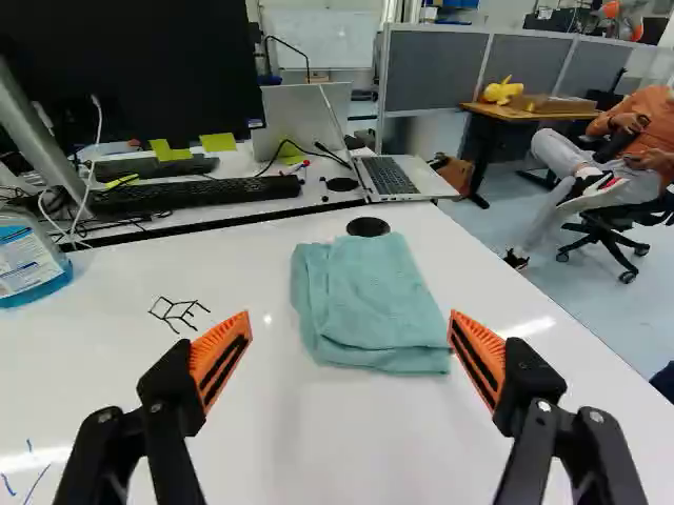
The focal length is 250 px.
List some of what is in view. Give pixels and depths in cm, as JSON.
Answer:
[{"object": "white desk", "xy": [285, 422], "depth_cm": 24.3}, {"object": "black keyboard", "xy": [197, 192], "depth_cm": 58.1}, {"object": "branched black line drawing", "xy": [180, 311], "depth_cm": 35.4}, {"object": "unfolded laptop", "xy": [395, 177], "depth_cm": 68.5}, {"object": "dark round disc", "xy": [368, 225], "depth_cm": 52.8}]

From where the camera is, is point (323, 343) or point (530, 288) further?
point (530, 288)

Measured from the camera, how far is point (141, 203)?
0.547 m

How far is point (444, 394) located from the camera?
0.263 metres

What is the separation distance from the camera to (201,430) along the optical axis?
0.780 feet

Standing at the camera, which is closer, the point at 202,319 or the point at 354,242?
the point at 202,319

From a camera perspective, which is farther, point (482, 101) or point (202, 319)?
point (482, 101)

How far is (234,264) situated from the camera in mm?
435

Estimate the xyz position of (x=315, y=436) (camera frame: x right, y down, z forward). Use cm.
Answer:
(-2.9, 16.4, 23.5)

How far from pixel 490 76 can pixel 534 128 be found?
2.819 feet

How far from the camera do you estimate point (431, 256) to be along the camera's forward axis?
451mm

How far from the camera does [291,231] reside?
51.3cm

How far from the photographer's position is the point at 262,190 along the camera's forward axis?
59.8 cm

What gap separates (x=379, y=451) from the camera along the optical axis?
22.3cm

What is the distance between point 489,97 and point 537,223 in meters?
1.387

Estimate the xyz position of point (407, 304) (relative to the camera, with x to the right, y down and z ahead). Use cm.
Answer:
(8.2, 5.9, 34.4)

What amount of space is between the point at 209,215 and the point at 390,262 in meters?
0.417

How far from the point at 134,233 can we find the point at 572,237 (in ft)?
8.176
